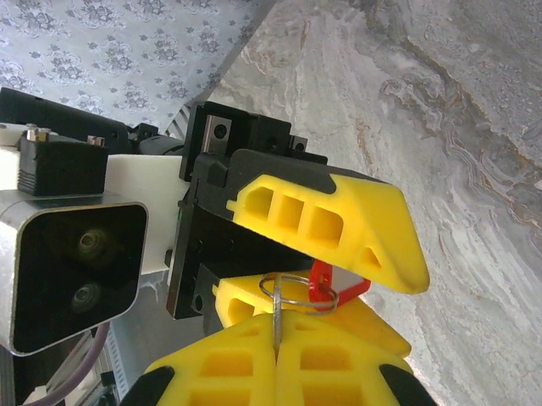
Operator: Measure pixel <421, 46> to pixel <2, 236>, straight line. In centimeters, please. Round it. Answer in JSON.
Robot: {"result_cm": 47}
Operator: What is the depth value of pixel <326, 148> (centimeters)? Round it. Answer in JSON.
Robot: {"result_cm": 48}
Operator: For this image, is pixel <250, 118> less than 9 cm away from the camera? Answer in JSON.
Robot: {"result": false}
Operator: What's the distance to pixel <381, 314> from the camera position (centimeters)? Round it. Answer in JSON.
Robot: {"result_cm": 39}
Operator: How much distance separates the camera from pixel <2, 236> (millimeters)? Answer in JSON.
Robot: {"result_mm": 86}
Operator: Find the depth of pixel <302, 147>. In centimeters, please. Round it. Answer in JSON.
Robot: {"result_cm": 17}
